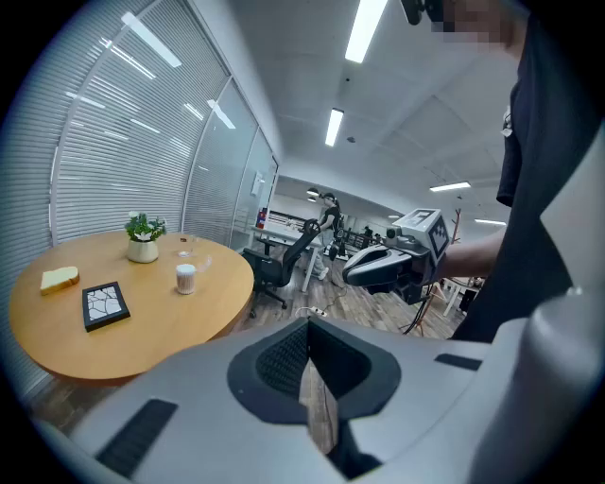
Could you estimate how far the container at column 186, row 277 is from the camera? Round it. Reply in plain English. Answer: Measured from the camera, the container at column 186, row 277 is 32 centimeters away.
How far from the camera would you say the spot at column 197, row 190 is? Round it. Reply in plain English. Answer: The spot at column 197, row 190 is at a depth of 125 centimeters.
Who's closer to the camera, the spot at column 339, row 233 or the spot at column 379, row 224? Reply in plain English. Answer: Of the spot at column 379, row 224 and the spot at column 339, row 233, the one nearer the lens is the spot at column 339, row 233.
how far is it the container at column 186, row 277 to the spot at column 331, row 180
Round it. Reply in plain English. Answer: The spot at column 331, row 180 lies at a distance from the container at column 186, row 277 of about 401 centimeters.
